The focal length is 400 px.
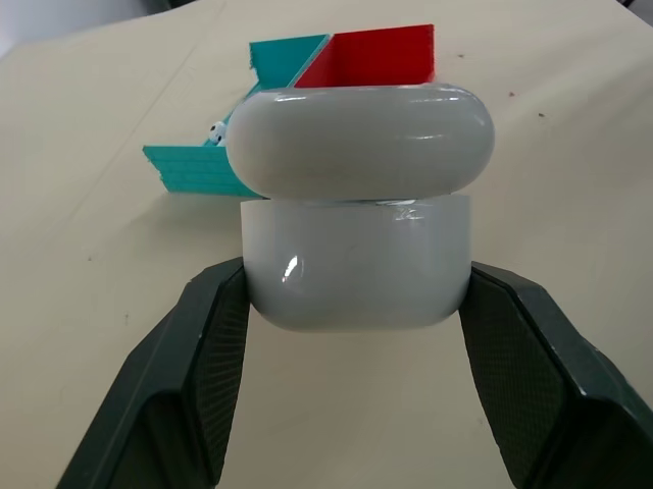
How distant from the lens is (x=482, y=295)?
0.09m

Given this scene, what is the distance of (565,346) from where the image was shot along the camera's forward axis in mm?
62

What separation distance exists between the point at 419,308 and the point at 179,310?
48mm

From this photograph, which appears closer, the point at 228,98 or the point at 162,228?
the point at 162,228

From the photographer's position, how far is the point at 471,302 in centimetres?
9.0

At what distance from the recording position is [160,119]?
38.1 cm

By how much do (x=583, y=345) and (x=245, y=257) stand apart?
0.07 metres

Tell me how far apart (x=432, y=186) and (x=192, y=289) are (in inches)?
2.00

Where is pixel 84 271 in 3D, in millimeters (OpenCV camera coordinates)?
(-155, 16, 257)

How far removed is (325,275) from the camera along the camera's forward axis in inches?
3.30

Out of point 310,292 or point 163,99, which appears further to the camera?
point 163,99

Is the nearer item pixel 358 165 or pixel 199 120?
pixel 358 165

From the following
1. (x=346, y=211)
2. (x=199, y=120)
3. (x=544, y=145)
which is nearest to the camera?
(x=346, y=211)

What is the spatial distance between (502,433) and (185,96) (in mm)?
419

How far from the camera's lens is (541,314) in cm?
6.8

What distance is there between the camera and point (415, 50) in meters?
0.31

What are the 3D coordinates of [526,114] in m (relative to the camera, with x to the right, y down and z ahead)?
(0.141, -0.093, 0.281)

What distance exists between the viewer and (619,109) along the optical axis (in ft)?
0.88

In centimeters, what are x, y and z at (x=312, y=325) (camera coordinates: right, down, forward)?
(-0.3, 1.7, 8.8)

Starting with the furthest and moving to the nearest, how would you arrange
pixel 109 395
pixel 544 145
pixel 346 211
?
pixel 544 145 → pixel 346 211 → pixel 109 395

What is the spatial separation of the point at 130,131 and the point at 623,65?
1.367ft

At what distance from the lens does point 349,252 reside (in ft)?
0.27

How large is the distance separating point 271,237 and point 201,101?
35.3 cm
